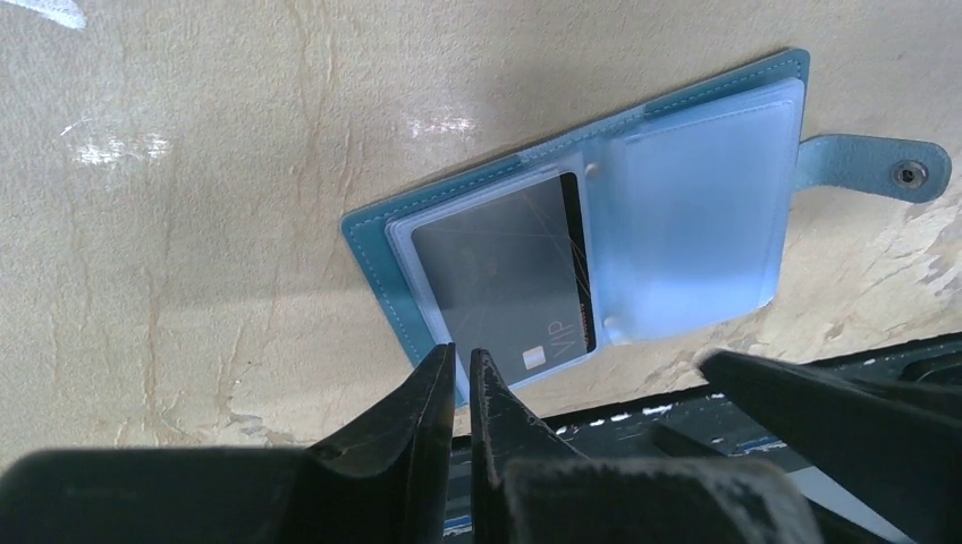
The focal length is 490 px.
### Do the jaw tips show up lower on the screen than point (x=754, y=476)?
no

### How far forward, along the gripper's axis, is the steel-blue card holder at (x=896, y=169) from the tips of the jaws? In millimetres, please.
58 mm

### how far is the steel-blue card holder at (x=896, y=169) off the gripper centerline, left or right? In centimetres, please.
15.0 cm right

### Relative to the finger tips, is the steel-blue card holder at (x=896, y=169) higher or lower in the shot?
higher

